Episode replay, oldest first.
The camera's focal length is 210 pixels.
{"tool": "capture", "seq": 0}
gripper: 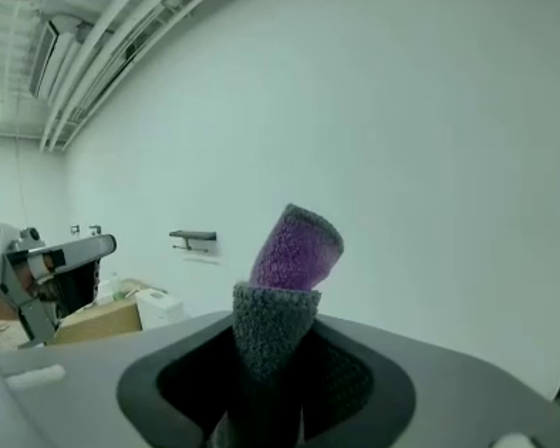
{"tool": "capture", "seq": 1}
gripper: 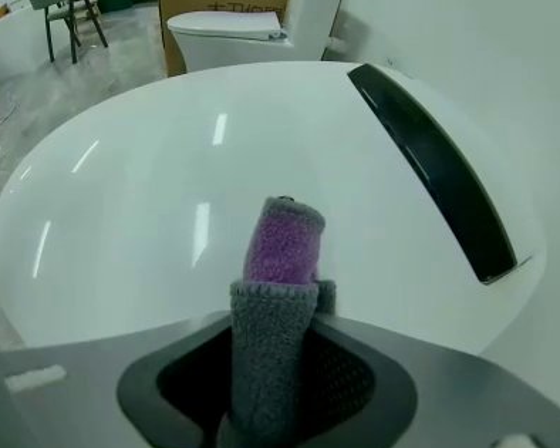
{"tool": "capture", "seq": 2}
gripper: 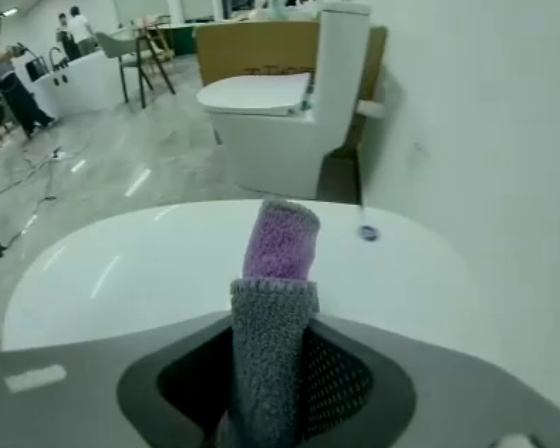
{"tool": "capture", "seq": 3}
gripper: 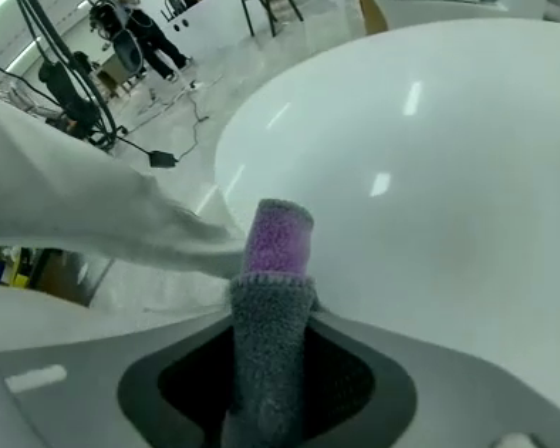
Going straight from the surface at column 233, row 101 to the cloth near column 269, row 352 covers 1.413 m.
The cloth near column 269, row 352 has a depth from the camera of 0.081 m.
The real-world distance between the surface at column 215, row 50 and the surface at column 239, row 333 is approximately 2.980 m.
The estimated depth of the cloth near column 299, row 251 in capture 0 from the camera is 0.089 m.
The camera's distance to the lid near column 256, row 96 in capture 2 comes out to 0.683 m.
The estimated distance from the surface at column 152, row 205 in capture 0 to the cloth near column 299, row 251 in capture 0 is 1.644 m.
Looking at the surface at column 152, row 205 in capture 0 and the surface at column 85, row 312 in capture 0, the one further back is the surface at column 152, row 205 in capture 0.
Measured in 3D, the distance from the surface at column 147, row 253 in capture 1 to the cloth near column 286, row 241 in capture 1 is 0.111 m.
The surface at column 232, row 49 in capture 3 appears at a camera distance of 1.809 m.
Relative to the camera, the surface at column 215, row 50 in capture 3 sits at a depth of 2.042 m.
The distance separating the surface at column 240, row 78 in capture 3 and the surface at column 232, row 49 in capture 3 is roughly 0.945 m.
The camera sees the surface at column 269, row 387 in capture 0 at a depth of 0.083 m.
